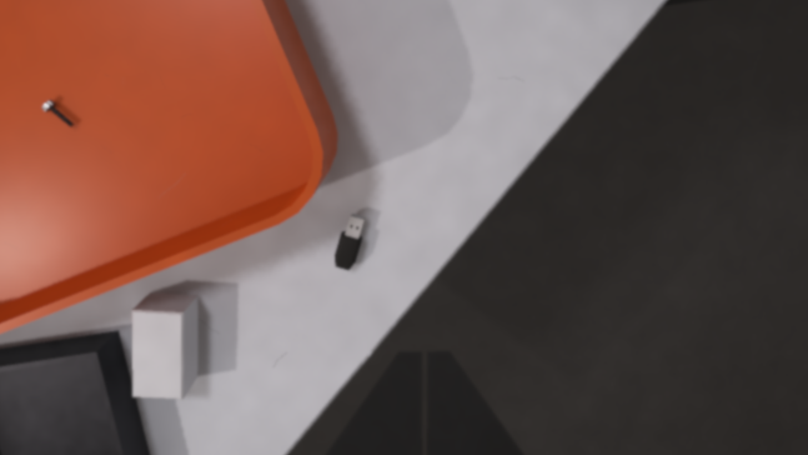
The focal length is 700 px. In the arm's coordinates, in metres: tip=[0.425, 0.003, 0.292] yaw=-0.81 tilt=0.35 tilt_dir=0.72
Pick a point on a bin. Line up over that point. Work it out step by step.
Bin: pixel (113, 59)
Spot straight below the gripper: (415, 132)
Gap right in the image: about -0.167 m
Gap up in the image: about 0.041 m
Image right, in the arm's axes = (cos(yaw), sin(yaw)) = (cos(-0.81), sin(-0.81)) = (0.689, -0.724)
Image up, in the arm's axes = (-sin(yaw), cos(yaw)) = (0.724, 0.689)
Move = gap right * image right + gap up * image up = -0.167 * (0.689, -0.724) + 0.041 * (0.724, 0.689) = (-0.085, 0.149) m
New position = tip + move = (0.425, 0.003) + (-0.085, 0.149) = (0.340, 0.152) m
Length of the move = sqrt((-0.085)^2 + 0.149^2) = 0.172 m
Lined up before moving (within 0.02 m)? 0.172 >= 0.02, so no
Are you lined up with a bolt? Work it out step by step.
Bolt: pixel (50, 108)
Spot straight below the gripper: (415, 132)
Gap right in the image: about -0.201 m
Gap up in the image: about 0.015 m
Image right, in the arm's axes = (cos(yaw), sin(yaw)) = (cos(-0.81), sin(-0.81)) = (0.689, -0.724)
Image up, in the arm's axes = (-sin(yaw), cos(yaw)) = (0.724, 0.689)
Move = gap right * image right + gap up * image up = -0.201 * (0.689, -0.724) + 0.015 * (0.724, 0.689) = (-0.128, 0.156) m
New position = tip + move = (0.425, 0.003) + (-0.128, 0.156) = (0.297, 0.159) m
Length of the move = sqrt((-0.128)^2 + 0.156^2) = 0.202 m
Lined up (within 0.02 m)? 0.202 >= 0.02, so no
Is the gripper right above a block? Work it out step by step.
Block: pixel (165, 345)
Spot straight below the gripper: (415, 132)
Gap right in the image: about -0.140 m
Gap up in the image: about -0.115 m
Image right, in the arm's axes = (cos(yaw), sin(yaw)) = (cos(-0.81), sin(-0.81)) = (0.689, -0.724)
Image up, in the arm's axes = (-sin(yaw), cos(yaw)) = (0.724, 0.689)
Move = gap right * image right + gap up * image up = -0.140 * (0.689, -0.724) + (-0.115) * (0.724, 0.689) = (-0.180, 0.022) m
New position = tip + move = (0.425, 0.003) + (-0.180, 0.022) = (0.245, 0.025) m
Length of the move = sqrt((-0.180)^2 + 0.022^2) = 0.181 m
Lined up (within 0.02 m)? 0.181 >= 0.02, so no
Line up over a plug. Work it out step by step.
Plug: pixel (349, 243)
Spot straight below the gripper: (415, 132)
Gap right in the image: about -0.038 m
Gap up in the image: about -0.062 m
Image right, in the arm's axes = (cos(yaw), sin(yaw)) = (cos(-0.81), sin(-0.81)) = (0.689, -0.724)
Image up, in the arm's axes = (-sin(yaw), cos(yaw)) = (0.724, 0.689)
Move = gap right * image right + gap up * image up = -0.038 * (0.689, -0.724) + (-0.062) * (0.724, 0.689) = (-0.071, -0.015) m
New position = tip + move = (0.425, 0.003) + (-0.071, -0.015) = (0.354, -0.012) m
Length of the move = sqrt((-0.071)^2 + (-0.015)^2) = 0.073 m
Lined up before moving (within 0.02 m)? 0.073 >= 0.02, so no
